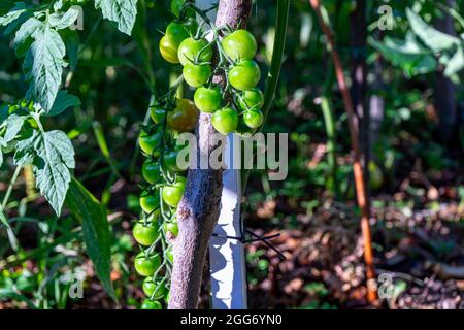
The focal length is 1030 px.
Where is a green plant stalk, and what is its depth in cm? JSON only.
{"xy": [330, 144], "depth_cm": 126.6}
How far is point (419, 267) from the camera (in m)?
1.174
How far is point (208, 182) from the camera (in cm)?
78.7
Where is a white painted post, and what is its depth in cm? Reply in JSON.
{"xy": [228, 248], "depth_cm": 86.5}
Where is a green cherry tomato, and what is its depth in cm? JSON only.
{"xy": [239, 45], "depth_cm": 72.9}
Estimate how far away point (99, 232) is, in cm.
91.6
